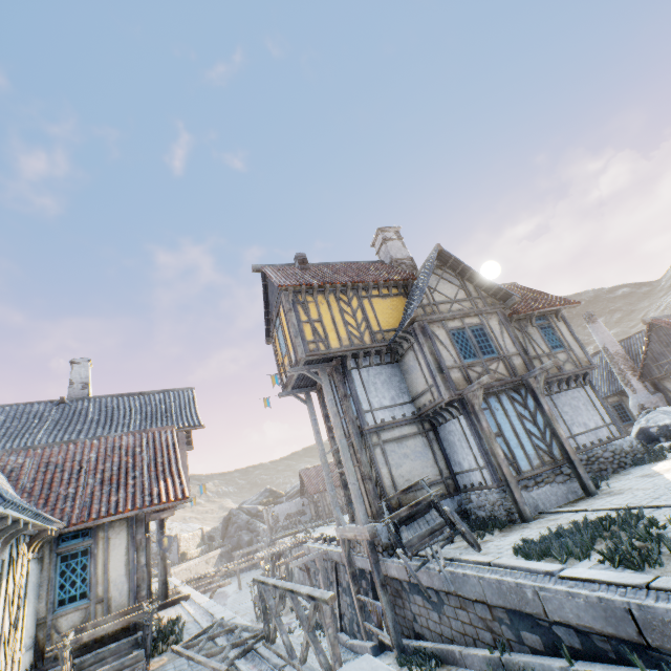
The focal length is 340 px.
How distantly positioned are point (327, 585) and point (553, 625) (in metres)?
12.0

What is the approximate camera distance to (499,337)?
42.8 ft

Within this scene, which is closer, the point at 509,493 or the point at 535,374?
the point at 509,493

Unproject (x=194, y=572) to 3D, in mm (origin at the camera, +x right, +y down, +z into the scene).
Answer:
(-15328, 25813, 36469)

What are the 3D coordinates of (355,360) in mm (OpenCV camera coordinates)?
(834, 1005, 13688)

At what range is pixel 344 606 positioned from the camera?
14031 mm

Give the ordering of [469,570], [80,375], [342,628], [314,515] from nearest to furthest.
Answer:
[469,570] < [342,628] < [80,375] < [314,515]

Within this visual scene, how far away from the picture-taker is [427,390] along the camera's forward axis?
487 inches

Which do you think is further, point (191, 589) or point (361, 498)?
point (191, 589)

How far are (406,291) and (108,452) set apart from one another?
1332cm

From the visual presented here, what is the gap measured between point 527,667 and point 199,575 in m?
19.0

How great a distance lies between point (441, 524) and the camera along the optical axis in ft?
28.3

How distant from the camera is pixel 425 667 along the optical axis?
8258 mm

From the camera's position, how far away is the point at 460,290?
1381 centimetres

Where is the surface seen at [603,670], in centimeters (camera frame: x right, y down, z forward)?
(365, 456, 457)

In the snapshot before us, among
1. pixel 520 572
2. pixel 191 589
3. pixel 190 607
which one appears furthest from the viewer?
pixel 191 589

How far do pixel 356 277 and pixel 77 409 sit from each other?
1506 cm

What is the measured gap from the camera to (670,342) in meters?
18.3

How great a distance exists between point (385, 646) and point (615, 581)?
958 cm

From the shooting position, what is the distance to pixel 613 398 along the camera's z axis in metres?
21.8

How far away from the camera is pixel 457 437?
475 inches

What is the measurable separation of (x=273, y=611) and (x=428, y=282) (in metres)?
10.8

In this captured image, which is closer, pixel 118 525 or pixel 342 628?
pixel 118 525
